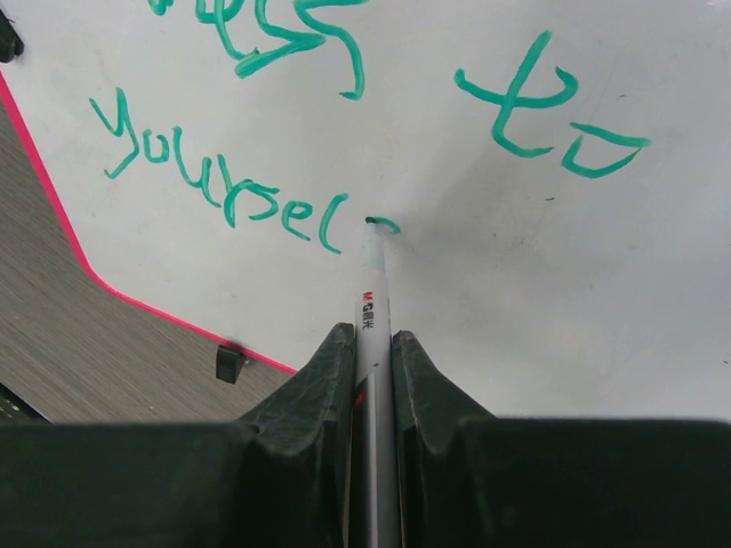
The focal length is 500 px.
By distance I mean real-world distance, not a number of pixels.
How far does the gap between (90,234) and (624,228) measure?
264 mm

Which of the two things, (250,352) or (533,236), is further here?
(250,352)

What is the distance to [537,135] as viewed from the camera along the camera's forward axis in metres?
0.13

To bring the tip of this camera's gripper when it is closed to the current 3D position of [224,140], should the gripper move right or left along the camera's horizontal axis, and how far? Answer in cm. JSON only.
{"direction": "left", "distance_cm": 5.4}

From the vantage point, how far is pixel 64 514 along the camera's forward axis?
0.104 feet

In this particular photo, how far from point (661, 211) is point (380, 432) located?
99mm

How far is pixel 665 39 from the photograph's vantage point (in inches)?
4.12

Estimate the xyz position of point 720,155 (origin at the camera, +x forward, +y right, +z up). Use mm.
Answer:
(117, 87, 29)

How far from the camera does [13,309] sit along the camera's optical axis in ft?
1.17

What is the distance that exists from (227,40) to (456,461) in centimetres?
14.6

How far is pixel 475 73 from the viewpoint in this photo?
0.13 metres

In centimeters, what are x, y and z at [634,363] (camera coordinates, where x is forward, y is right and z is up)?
(18.3, 10.3, -3.4)

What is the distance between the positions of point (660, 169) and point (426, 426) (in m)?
0.10

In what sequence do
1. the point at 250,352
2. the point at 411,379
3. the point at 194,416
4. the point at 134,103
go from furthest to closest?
the point at 194,416 > the point at 250,352 > the point at 134,103 > the point at 411,379

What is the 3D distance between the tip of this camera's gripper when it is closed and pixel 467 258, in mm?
50

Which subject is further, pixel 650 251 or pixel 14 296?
pixel 14 296

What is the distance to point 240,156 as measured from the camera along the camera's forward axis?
0.18 m

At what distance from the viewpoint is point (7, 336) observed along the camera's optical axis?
0.36 metres

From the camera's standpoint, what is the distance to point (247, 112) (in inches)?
6.55

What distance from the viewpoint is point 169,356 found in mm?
345

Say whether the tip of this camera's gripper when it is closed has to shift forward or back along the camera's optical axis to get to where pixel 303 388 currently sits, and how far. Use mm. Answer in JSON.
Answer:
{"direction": "back", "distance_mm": 53}

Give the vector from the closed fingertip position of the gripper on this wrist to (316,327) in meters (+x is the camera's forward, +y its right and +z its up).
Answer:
(0.107, -0.028, -0.008)

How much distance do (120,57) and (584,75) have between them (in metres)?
0.15

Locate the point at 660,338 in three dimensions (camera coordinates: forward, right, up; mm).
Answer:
(169, 104, -23)

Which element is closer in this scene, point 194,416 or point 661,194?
point 661,194

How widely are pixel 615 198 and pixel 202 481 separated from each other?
0.14m

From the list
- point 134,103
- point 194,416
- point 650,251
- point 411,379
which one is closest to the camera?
point 411,379
